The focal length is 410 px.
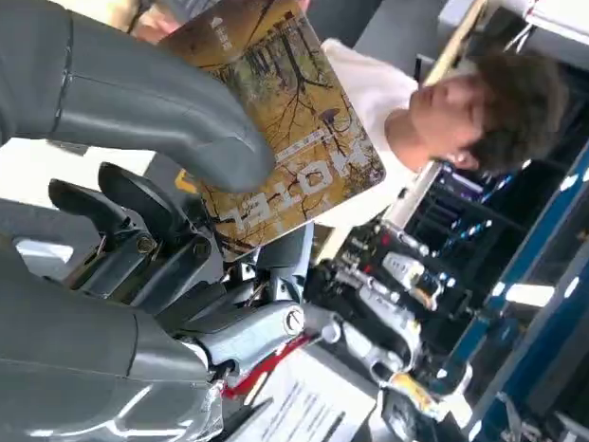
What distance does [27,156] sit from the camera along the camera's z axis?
1.476 ft

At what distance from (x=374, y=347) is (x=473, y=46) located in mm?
2135

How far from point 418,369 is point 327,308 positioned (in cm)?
50.9

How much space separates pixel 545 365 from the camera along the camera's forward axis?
3.69 m

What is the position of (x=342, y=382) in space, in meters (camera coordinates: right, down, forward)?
(0.695, 2.374, 6.033)

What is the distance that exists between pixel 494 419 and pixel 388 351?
2594 millimetres

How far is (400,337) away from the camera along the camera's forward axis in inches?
74.26

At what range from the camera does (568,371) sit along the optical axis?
345.0cm

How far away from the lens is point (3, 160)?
42.4 centimetres

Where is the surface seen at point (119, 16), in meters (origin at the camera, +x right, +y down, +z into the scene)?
(-0.201, -0.235, 0.458)

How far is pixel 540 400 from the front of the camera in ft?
11.61

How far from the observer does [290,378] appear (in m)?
6.25

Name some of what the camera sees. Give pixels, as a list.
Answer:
- card (290,128)

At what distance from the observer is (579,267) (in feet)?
12.11
